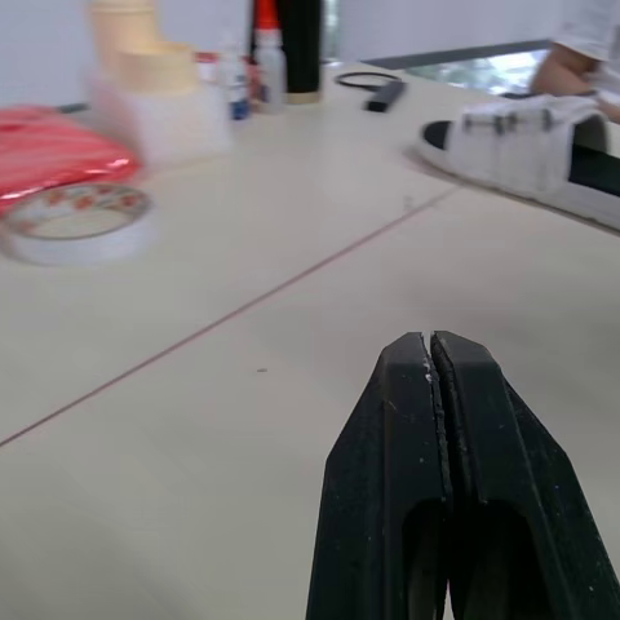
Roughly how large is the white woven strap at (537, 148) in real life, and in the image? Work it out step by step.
True span ≈ 13.5 cm
Endpoints: (446, 148), (606, 148)
Apparent span = 606 − 446 = 160 px
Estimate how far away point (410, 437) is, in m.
0.065
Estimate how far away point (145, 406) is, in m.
0.204
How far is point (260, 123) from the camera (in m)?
0.496
